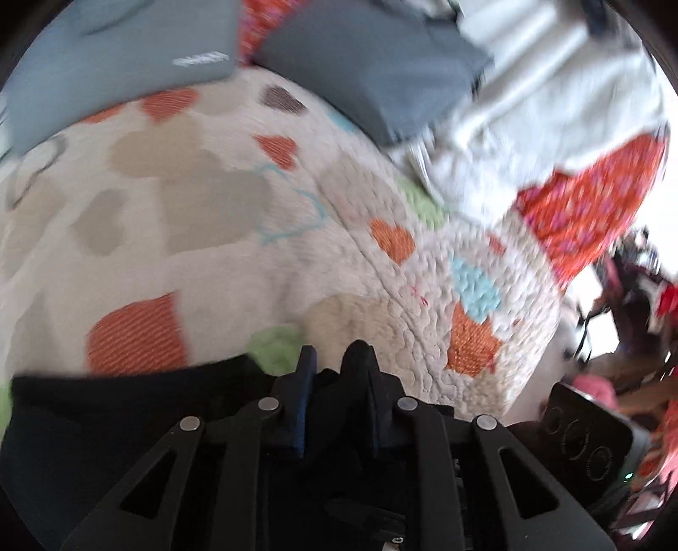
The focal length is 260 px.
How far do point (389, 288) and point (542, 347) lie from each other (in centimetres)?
30.6

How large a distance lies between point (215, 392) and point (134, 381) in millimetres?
57

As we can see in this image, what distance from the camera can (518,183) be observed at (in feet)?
1.127

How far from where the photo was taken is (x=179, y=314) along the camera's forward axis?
0.519 ft

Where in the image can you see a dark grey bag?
(373, 59)

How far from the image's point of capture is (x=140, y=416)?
0.359 feet

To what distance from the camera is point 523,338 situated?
293 mm

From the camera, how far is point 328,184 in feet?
0.906

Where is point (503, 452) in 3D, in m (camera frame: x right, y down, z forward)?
(0.048, 0.049, 0.053)

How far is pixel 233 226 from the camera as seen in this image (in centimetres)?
20.5

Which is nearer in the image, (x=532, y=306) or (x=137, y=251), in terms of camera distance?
(x=137, y=251)

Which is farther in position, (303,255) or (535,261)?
(535,261)

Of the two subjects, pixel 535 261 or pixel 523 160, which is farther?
pixel 535 261

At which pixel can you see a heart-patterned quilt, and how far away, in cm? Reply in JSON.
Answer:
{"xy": [211, 237], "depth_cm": 19.2}

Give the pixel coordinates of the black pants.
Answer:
(126, 416)

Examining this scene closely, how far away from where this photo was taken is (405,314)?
240 mm

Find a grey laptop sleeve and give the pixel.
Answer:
[126, 63]

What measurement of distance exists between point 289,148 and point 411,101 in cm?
19.8

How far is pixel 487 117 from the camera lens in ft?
0.987

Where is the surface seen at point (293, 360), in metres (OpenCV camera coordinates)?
(-0.030, 0.053, 0.174)
